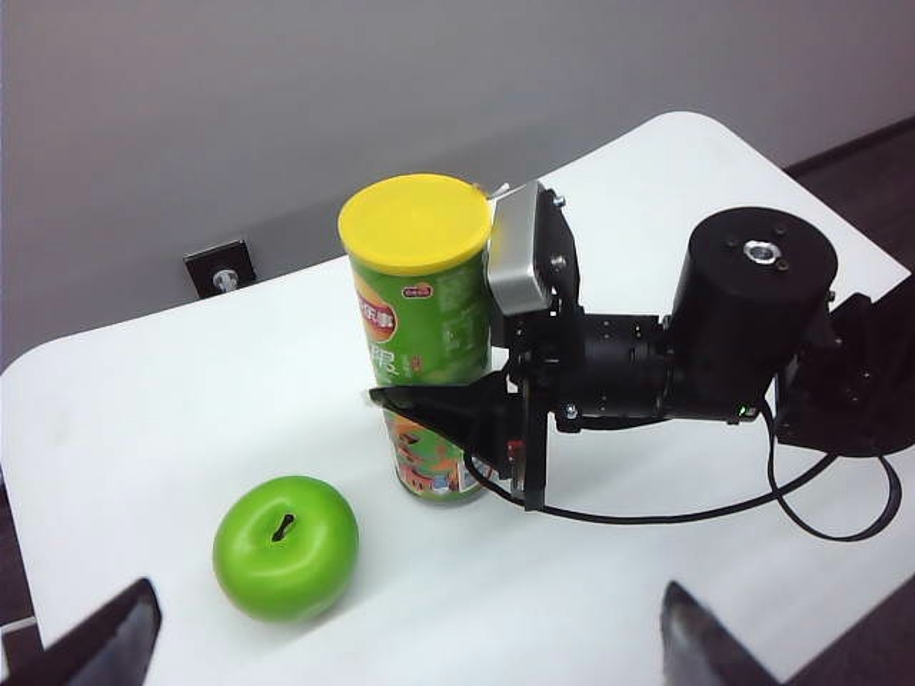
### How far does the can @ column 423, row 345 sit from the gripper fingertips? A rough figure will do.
22cm

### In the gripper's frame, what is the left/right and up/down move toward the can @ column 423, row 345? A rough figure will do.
left: 2cm; down: 7cm

